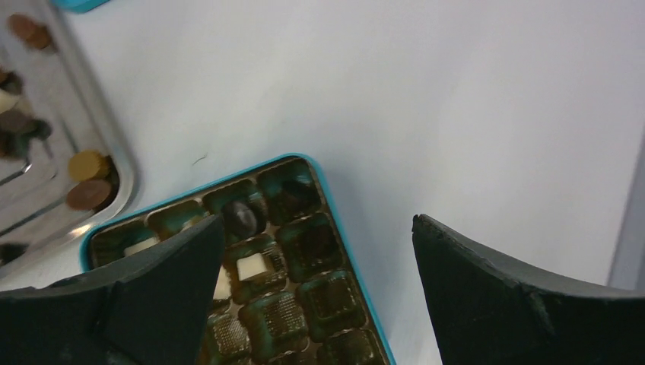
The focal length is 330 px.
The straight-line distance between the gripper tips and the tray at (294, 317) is 5.6 inches.
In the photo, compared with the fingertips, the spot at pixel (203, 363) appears lower.
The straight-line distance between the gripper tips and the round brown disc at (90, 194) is 9.3 inches.
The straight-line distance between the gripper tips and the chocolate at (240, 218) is 4.9 inches.
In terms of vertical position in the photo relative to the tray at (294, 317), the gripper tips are further up.
